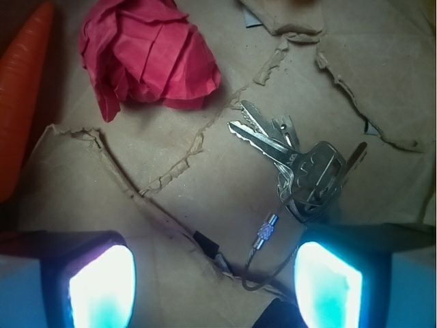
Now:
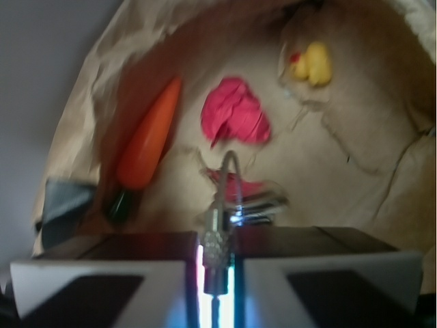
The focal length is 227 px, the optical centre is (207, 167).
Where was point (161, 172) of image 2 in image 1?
[40, 177]
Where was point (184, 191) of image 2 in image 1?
[82, 208]
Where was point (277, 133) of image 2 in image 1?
[239, 91]
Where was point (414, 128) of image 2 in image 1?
out of view
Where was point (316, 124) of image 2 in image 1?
[306, 70]
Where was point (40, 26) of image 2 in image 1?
out of view
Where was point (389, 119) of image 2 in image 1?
[421, 57]
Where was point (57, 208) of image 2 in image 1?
out of view
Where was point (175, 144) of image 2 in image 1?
[62, 125]
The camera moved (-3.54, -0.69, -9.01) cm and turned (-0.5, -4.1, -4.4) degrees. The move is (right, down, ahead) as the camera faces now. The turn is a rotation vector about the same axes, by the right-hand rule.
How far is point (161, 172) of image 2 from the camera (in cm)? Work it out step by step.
Match in image 1: (40, 177)
Lens distortion: too large to triangulate
Depth ≈ 20.7 cm
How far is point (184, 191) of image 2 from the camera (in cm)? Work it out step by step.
Match in image 1: (82, 208)
Lens distortion: small
Without the rotation = (82, 208) rotated by (0.5, 4.1, 4.4) degrees = (100, 196)
Parallax in x = 100 − 184 = -84 px
Pixels from centre = 100 − 207 = -107 px
Depth = (focal length × move right − pixels from centre × move ahead) / parallax = (227 × (-3.54) − (-107) × (-9.01)) / (-84) = (-803.58 − 964.07) / (-84) = -1767.65 / (-84) = 21.0 cm
